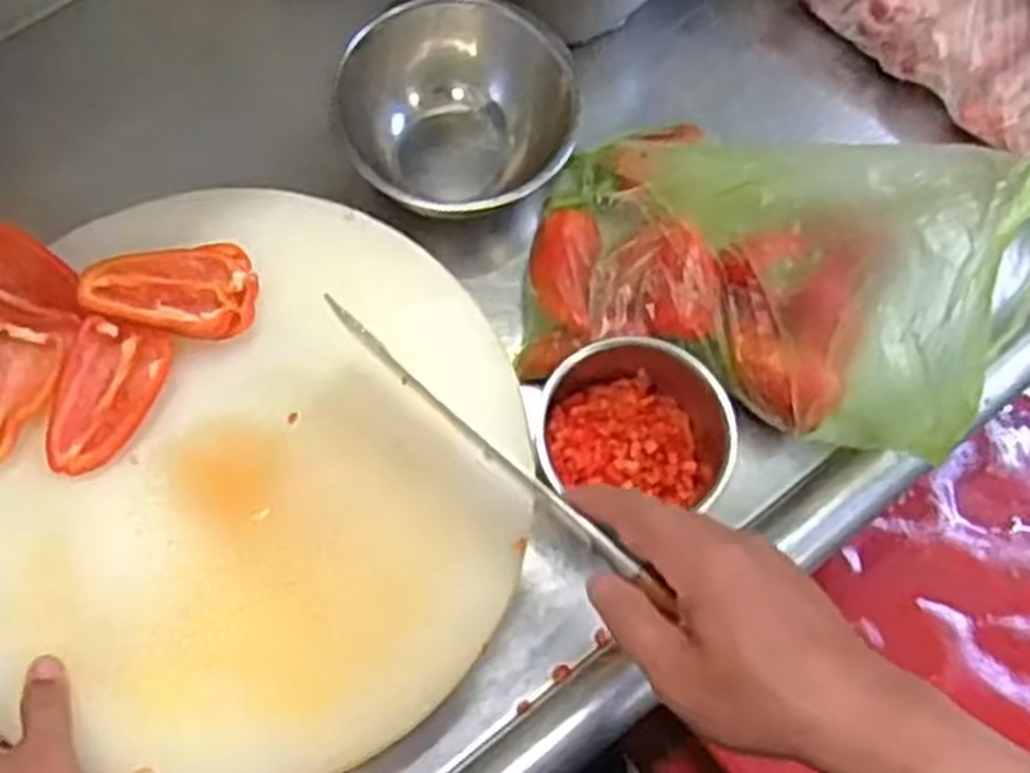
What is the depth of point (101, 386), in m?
0.556
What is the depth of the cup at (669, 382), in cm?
60.3
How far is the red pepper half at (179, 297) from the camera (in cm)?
57.8
